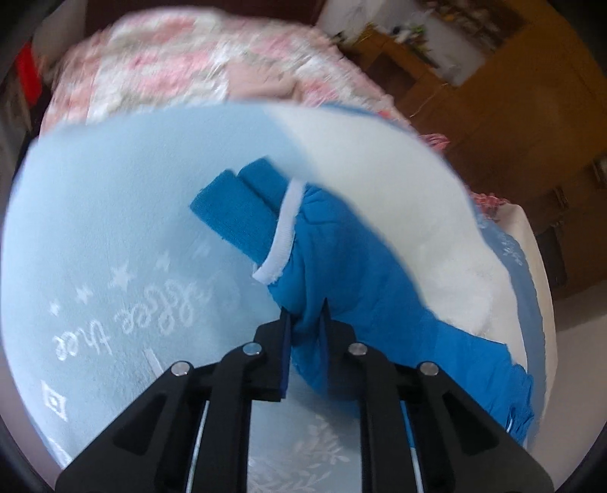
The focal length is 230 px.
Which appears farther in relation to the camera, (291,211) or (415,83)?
(415,83)

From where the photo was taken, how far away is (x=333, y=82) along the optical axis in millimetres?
937

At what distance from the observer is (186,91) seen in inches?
22.61

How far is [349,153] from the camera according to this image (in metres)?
0.24

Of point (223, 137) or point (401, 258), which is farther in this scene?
point (401, 258)

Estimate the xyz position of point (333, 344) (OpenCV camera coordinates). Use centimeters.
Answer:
(1.1, 3.7, 8.5)

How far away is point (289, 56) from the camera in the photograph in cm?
88.9

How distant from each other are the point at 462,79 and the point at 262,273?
7.398ft

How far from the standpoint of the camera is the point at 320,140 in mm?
226

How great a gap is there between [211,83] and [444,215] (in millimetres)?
832

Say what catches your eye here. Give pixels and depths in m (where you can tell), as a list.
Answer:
- pink quilt (182, 65)
- pale blue bedspread (114, 212): 0.122 m

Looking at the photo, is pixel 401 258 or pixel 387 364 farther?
pixel 401 258

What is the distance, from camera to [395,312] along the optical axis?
0.16 m

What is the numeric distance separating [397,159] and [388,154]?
0.63 inches

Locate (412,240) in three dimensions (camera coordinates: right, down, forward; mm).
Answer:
(115, -10, 233)

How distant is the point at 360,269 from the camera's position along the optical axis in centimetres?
14.5

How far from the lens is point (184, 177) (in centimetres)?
15.2

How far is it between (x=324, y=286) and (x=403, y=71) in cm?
236.4
